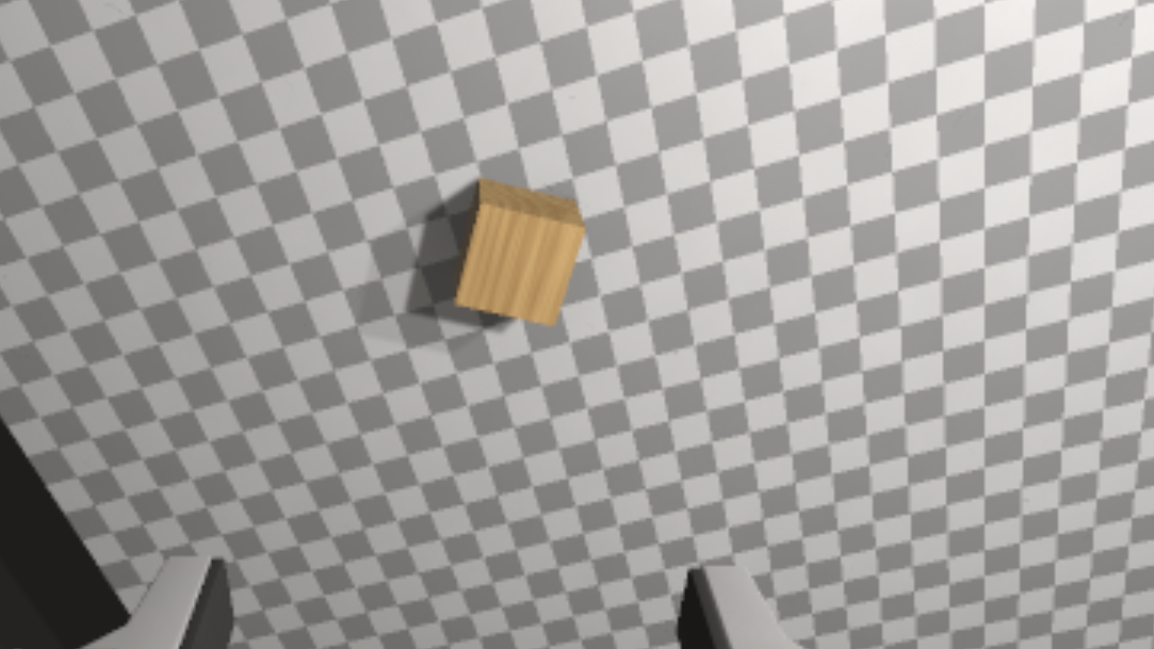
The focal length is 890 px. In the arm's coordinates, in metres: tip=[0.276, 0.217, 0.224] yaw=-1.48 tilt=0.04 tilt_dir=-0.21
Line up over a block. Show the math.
Block: pixel (516, 250)
Spot straight below the gripper: (455, 146)
Error right in the picture ≈ 0.028 m
Error up in the picture ≈ -0.035 m
Picture right, in the arm's axes = (cos(yaw), sin(yaw)) = (cos(-1.48), sin(-1.48)) = (0.091, -0.996)
Picture up, in the arm's axes = (-sin(yaw), cos(yaw)) = (0.996, 0.091)
Move = error right * picture right + error up * picture up = 0.028 * (0.091, -0.996) + (-0.035) * (0.996, 0.091) = (-0.032, -0.031) m
Goal = tip + move = (0.276, 0.217) + (-0.032, -0.031) = (0.244, 0.186) m
Length of the move = sqrt((-0.032)^2 + (-0.031)^2) = 0.045 m
Lined up before the move (within 0.02 m)? 0.045 >= 0.02, so no
